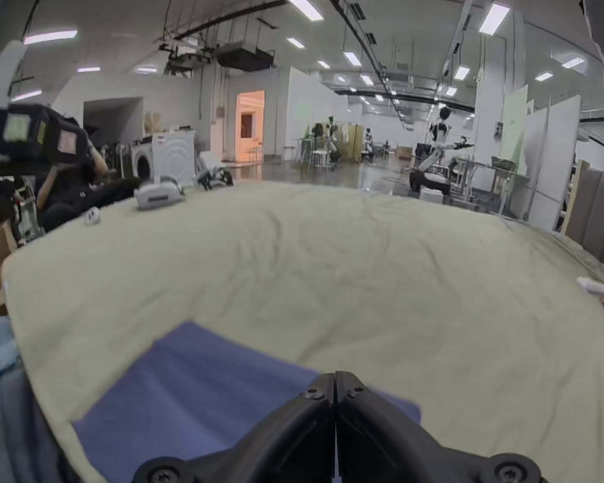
Which of the spot at pixel <155, 232> and the spot at pixel <334, 86> is at the front, depth-wise? Answer in JSON.
Answer: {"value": "spot at pixel <155, 232>"}
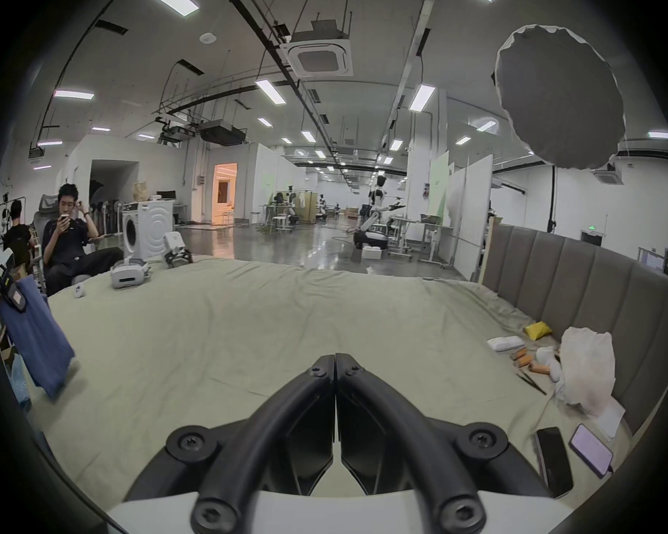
Which of the spot at pixel <319, 424> and the spot at pixel <323, 119> is at the front, depth-wise? Answer in JSON.
Answer: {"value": "spot at pixel <319, 424>"}
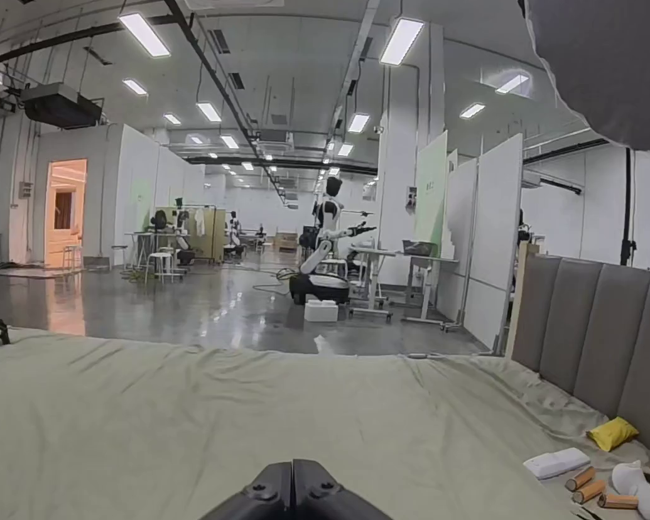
Which of the spot at pixel <458, 127> and the spot at pixel <19, 387> is at the front, depth-wise? Answer in JSON.
Answer: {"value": "spot at pixel <19, 387>"}
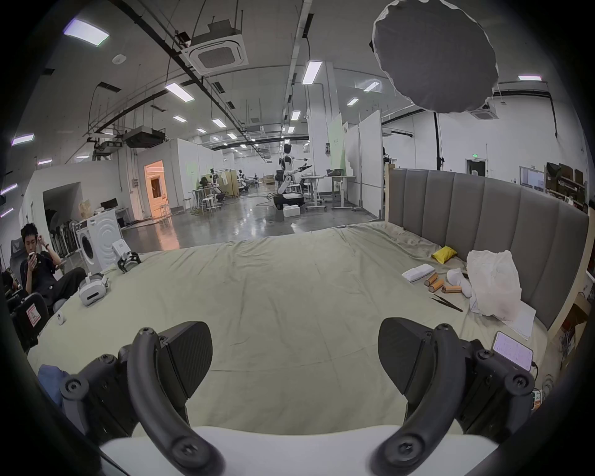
Which of the spot at pixel <189, 192> and the spot at pixel <375, 224> is at the front, depth-wise? Answer in JSON.
Answer: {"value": "spot at pixel <375, 224>"}
